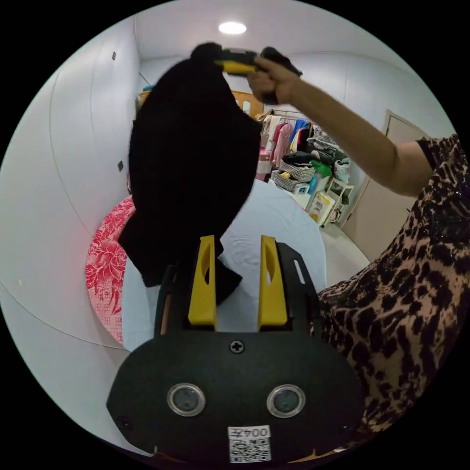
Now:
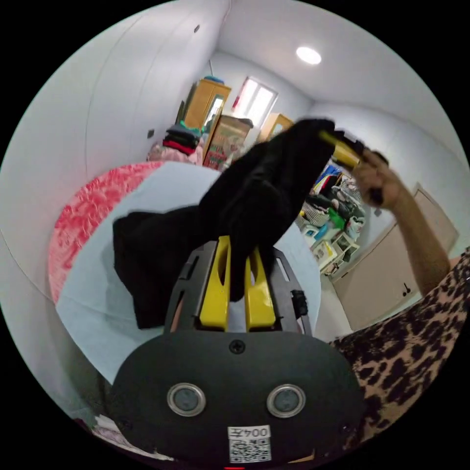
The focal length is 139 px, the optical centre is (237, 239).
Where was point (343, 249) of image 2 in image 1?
[339, 194]
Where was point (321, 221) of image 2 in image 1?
[308, 175]
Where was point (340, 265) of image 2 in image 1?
[342, 209]
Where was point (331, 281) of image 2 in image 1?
[339, 227]
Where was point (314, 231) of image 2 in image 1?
[305, 187]
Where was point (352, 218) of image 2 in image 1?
[337, 162]
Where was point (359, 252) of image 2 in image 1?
[355, 191]
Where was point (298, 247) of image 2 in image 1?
[291, 211]
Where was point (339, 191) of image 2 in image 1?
[314, 141]
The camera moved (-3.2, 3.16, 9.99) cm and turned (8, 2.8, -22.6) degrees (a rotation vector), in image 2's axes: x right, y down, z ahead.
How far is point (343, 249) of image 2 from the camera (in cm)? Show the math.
In image 1: (339, 194)
Lens distortion: too large to triangulate
Estimated depth ≈ 173.9 cm
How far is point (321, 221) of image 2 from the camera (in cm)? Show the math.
In image 1: (308, 175)
Lens distortion: too large to triangulate
Estimated depth ≈ 170.1 cm
